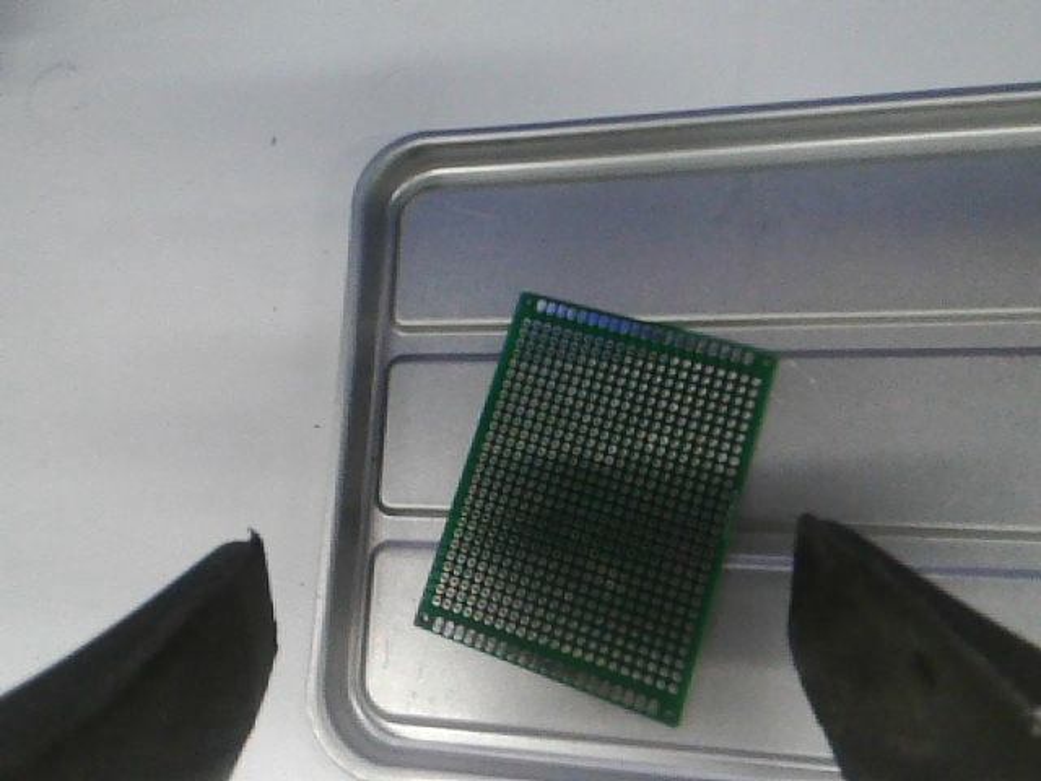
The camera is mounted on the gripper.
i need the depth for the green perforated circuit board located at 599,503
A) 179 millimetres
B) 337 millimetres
A
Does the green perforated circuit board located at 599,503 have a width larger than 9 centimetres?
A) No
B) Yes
A
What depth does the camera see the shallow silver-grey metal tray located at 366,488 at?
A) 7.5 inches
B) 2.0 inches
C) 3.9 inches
A
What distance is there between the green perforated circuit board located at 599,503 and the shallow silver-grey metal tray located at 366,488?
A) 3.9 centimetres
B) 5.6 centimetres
B
